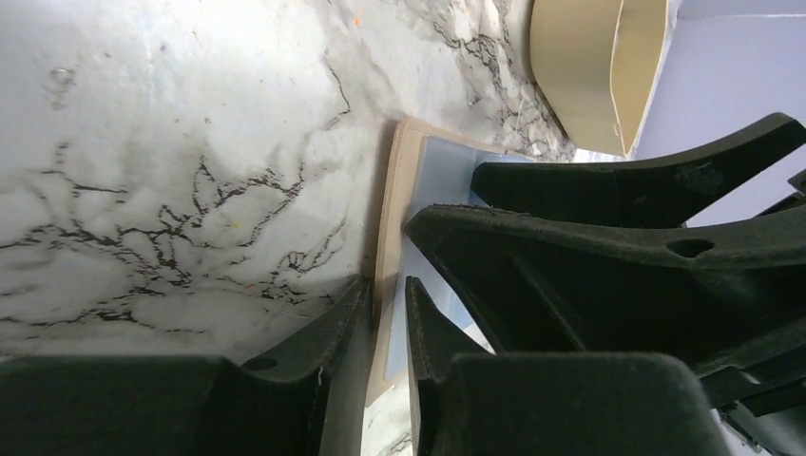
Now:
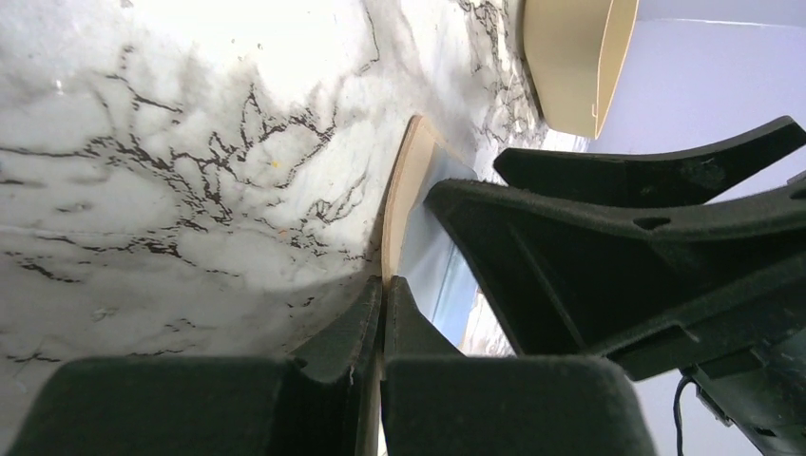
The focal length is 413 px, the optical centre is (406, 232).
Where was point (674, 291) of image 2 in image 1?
moved
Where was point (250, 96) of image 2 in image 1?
[201, 167]
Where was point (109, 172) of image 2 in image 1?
[52, 255]
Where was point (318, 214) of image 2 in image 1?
[291, 265]
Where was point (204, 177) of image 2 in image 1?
[156, 246]
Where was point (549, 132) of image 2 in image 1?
[579, 150]
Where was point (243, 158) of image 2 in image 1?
[199, 224]
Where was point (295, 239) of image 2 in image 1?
[266, 292]
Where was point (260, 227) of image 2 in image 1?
[225, 285]
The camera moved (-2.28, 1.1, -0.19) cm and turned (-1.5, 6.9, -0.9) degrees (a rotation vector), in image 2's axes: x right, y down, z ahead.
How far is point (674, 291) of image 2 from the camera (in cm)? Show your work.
Same point in image 1: it moved, so can't triangulate
Estimated depth ≈ 11.8 cm
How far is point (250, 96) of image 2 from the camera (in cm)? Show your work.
Same point in image 1: (201, 167)
Lens distortion: small
Without the rotation = (201, 167) rotated by (1.5, -6.9, 0.9) degrees = (135, 147)
Shift in x = 135 − 250 = -115 px
Pixels from centre = 135 − 406 = -271 px
Depth = (focal length × move right − pixels from centre × move ahead) / shift = (413 × (-2.28) − (-271) × (-0.19)) / (-115) = (-941.64 − 51.49) / (-115) = -993.13 / (-115) = 8.6 cm
